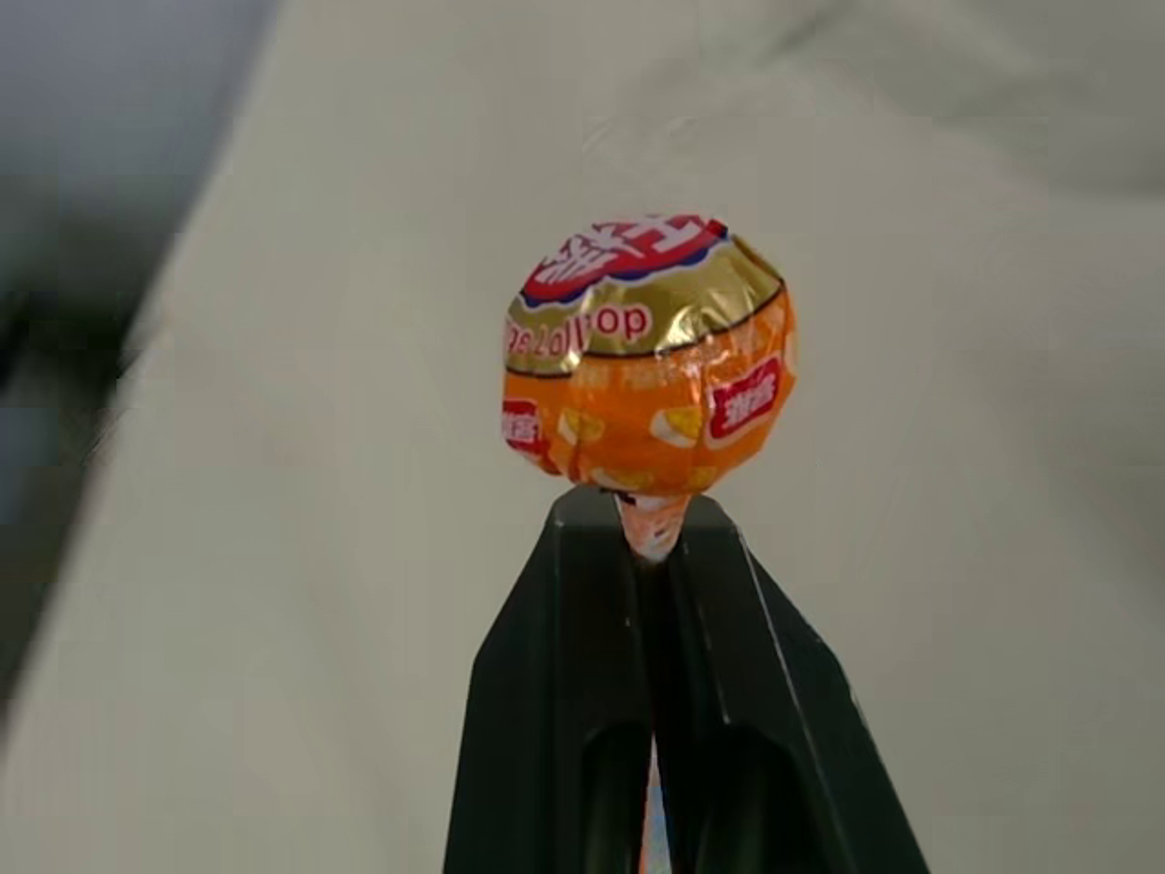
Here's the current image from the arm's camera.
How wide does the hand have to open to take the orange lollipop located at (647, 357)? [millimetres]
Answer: I'd put it at 28 millimetres.
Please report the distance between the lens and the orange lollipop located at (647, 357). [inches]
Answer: Depth: 2.6 inches.
